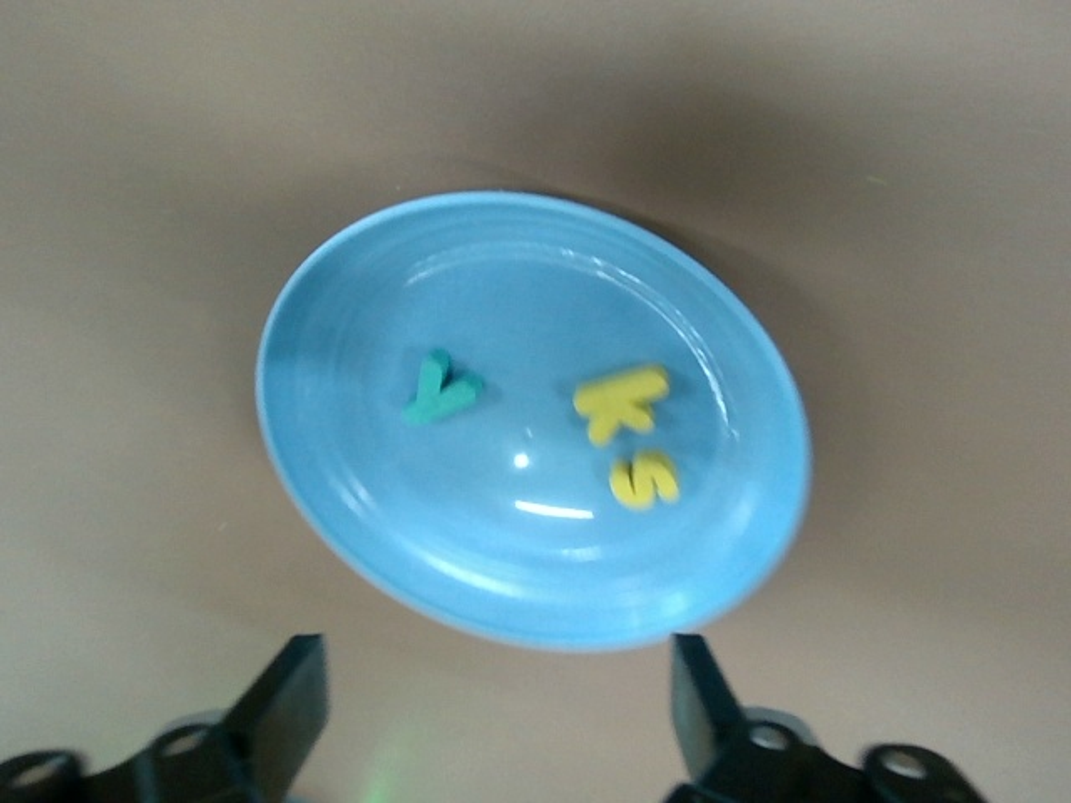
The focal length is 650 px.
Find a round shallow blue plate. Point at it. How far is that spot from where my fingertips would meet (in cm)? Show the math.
Where the fingertips would meet: at (500, 653), depth ≈ 16.4 cm
Round shallow blue plate: at (337, 485), depth ≈ 27.0 cm
Forward = object depth − fingertip depth = 27.0 − 16.4 = 10.6 cm
Right of the fingertips ≈ -7.5 cm
Down from the fingertips ≈ -3.0 cm
Distance = √(forward² + right² + down²) = √(10.6² + (-7.5)² + (-3.0)²) = 13.3 cm
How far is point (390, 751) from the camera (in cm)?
42.5
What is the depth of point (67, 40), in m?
0.206
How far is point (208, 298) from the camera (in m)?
0.251
